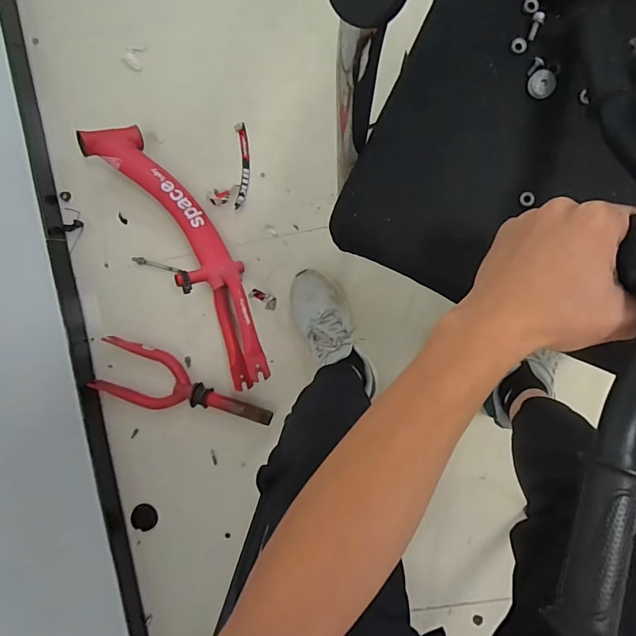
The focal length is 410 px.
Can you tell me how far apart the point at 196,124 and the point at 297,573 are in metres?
0.808

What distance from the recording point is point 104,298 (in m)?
0.887

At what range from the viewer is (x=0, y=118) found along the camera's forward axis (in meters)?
0.738

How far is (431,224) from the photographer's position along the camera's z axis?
34.1 centimetres

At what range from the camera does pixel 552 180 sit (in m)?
0.322

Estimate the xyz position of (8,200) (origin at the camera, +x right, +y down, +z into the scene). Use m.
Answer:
(-0.514, -0.203, 0.705)

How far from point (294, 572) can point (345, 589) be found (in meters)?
0.031

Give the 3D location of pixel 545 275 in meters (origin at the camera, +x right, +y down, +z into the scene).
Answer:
(0.128, -0.025, 0.220)

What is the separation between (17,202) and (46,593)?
2.011 feet

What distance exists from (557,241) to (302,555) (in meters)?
0.234

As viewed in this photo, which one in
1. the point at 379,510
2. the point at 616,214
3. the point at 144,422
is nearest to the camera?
the point at 616,214

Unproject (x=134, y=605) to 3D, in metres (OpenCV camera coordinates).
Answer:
(-0.364, 0.570, 0.911)

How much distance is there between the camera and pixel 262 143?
804 millimetres

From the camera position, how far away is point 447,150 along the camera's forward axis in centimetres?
32.8

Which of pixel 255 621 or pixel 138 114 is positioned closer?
pixel 255 621

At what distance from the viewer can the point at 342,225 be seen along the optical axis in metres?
0.364

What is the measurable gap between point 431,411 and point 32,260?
758 mm

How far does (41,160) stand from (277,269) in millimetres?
516

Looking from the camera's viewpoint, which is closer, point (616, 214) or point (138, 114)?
point (616, 214)

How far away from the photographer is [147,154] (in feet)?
2.659

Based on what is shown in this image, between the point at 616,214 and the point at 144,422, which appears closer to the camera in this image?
the point at 616,214

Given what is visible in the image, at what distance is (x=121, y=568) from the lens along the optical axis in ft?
2.988

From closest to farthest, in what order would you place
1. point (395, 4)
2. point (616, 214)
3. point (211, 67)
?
point (395, 4) < point (616, 214) < point (211, 67)
